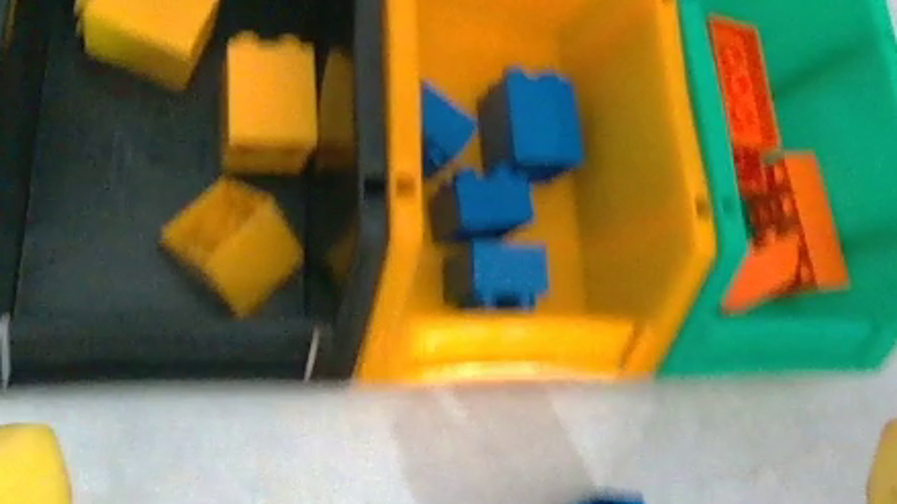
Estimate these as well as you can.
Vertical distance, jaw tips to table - 21.5 cm.
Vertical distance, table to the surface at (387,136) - 7.9 cm.
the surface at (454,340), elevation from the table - 4.6 cm.
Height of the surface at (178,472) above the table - 0.0 cm.
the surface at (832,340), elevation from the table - 4.4 cm.
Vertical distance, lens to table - 30.7 cm.
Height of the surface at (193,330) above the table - 4.5 cm.
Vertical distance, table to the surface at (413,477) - 0.0 cm.
